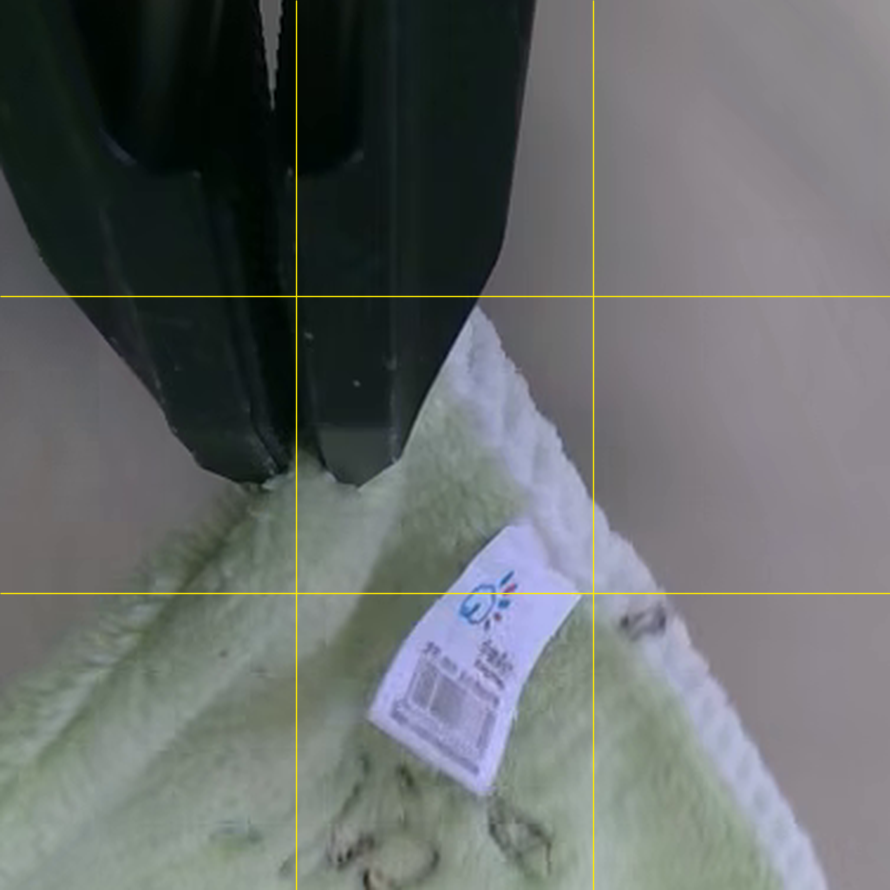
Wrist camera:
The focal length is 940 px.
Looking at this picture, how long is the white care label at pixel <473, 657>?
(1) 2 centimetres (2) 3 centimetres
(2) 3 centimetres

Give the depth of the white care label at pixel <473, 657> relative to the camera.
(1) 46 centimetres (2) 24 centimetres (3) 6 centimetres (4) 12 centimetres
(4) 12 centimetres

